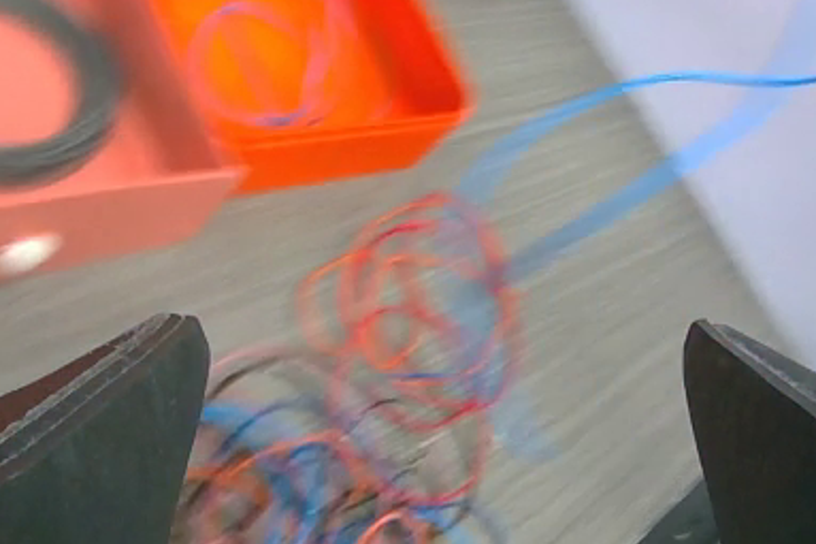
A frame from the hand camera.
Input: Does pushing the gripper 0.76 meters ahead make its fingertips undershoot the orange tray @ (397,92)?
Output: No
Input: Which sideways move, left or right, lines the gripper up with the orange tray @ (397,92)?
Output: Left
